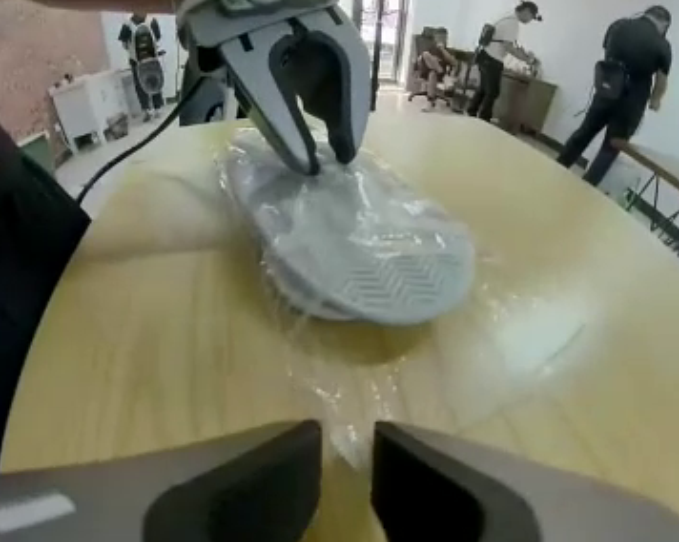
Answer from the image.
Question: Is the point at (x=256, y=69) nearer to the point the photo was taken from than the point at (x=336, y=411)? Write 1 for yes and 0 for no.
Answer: 0

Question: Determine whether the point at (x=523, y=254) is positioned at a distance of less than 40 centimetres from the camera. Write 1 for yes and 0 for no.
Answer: 1

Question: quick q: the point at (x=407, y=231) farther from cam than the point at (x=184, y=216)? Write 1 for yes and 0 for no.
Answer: 0

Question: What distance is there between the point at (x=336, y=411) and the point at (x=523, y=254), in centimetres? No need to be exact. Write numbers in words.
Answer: nineteen centimetres

